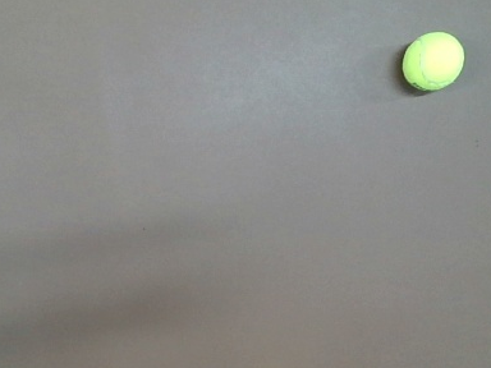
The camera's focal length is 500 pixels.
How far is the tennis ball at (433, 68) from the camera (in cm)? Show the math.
True size ≈ 6.4 cm
Edges: (433, 32), (433, 90)
Size in the image = 90 - 32 = 58 px
Distance from the camera = focal length · true size / size in the image = 500 · 6.4 / 58 = 55.2 cm
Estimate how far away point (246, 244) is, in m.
0.663
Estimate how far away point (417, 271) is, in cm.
66.6
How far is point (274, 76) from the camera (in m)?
0.619
